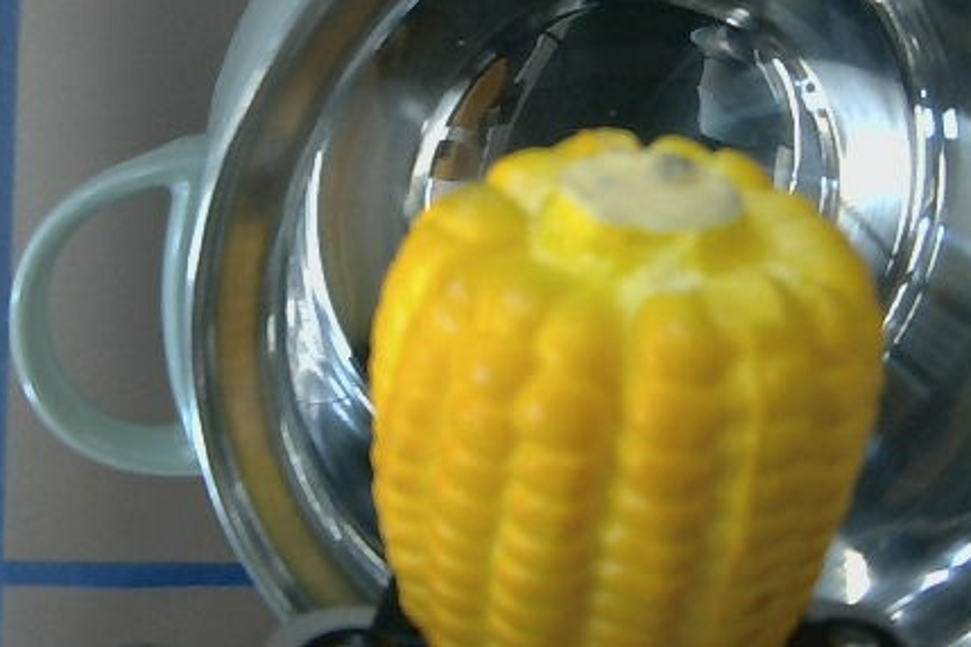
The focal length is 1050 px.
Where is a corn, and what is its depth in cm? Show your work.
Pixel: (625, 335)
Endpoints: (374, 425), (870, 425)
Apparent size = 870 - 374 = 496 px
Actual size ≈ 4.3 cm
Depth = focal length * actual size / apparent size = 1050 * 4.3 / 496 = 9.1 cm
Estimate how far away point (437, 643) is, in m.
0.104
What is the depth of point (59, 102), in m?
0.326
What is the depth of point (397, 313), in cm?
9.1
